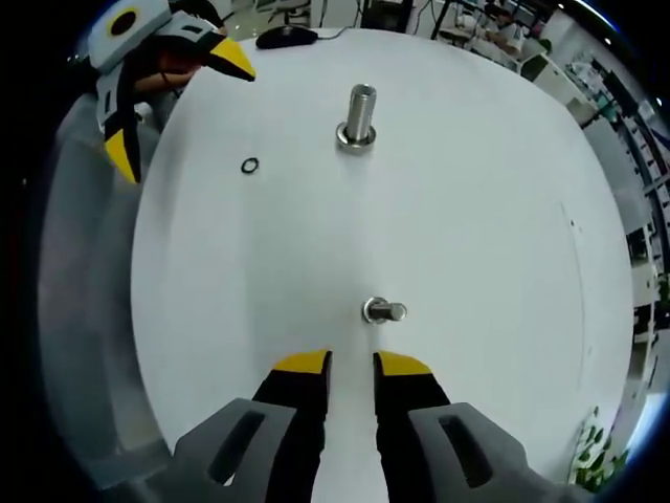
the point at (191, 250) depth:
160 millimeters
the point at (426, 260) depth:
173 millimeters
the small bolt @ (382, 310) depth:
133 millimeters
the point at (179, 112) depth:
199 millimeters
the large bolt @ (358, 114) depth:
148 millimeters
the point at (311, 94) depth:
210 millimeters
